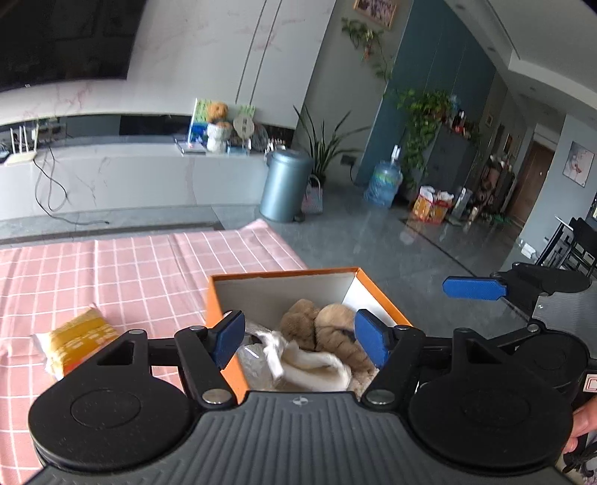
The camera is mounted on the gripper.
Is the spot at <313, 177> farther from the camera than the glossy grey floor at <430, 238>?
Answer: No
Is the spot at <441, 355> farther from the camera than the spot at <397, 193>?
Answer: No
Is the spot at <178, 266> farther from the camera than the spot at <72, 312>?
Answer: Yes
Say how far the glossy grey floor at <430, 238> is from the spot at <397, 193>. Roughly is fine.
Answer: ~0.7 meters
Any idea how far the spot at <313, 177> is from the spot at <441, 355>? Roughly is fine.
Answer: About 1.8 meters apart.
Does the spot at <230, 65> fall at a range of less than 0.9 meters from the camera?
Answer: No
Is the spot at <136, 230> at less than 2 meters from the camera?
Answer: Yes
